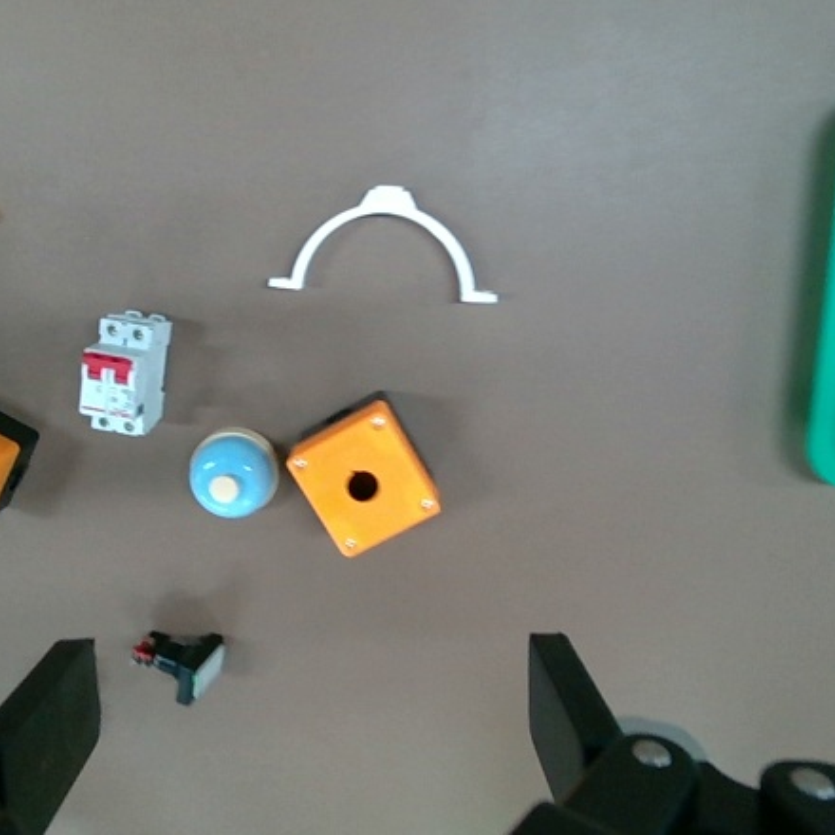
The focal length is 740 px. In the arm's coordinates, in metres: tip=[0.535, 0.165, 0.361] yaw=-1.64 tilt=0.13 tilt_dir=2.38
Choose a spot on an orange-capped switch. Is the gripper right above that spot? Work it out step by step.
Orange-capped switch: at (359, 469)
Going straight down, the gripper lands at: (383, 356)
Gap right in the image ≈ -0.013 m
Gap up in the image ≈ -0.063 m
Image right, in the arm's axes = (cos(yaw), sin(yaw)) = (cos(-1.64), sin(-1.64)) = (-0.069, -0.998)
Image up, in the arm's axes = (-sin(yaw), cos(yaw)) = (0.998, -0.069)
Move = gap right * image right + gap up * image up = -0.013 * (-0.069, -0.998) + (-0.063) * (0.998, -0.069) = (-0.062, 0.017) m
Target = tip + move = (0.535, 0.165) + (-0.062, 0.017) = (0.473, 0.182) m
Length of the move = sqrt((-0.062)^2 + 0.017^2) = 0.064 m
Lined up (within 0.02 m)? 0.064 >= 0.02, so no
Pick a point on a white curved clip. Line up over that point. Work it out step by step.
White curved clip: at (384, 200)
Going straight down, the gripper lands at: (383, 356)
Gap right in the image ≈ 0.002 m
Gap up in the image ≈ 0.107 m
Image right, in the arm's axes = (cos(yaw), sin(yaw)) = (cos(-1.64), sin(-1.64)) = (-0.069, -0.998)
Image up, in the arm's axes = (-sin(yaw), cos(yaw)) = (0.998, -0.069)
Move = gap right * image right + gap up * image up = 0.002 * (-0.069, -0.998) + 0.107 * (0.998, -0.069) = (0.107, -0.009) m
Target = tip + move = (0.535, 0.165) + (0.107, -0.009) = (0.642, 0.156) m
Length of the move = sqrt(0.107^2 + (-0.009)^2) = 0.107 m
Lined up already (within 0.02 m)? 0.107 >= 0.02, so no
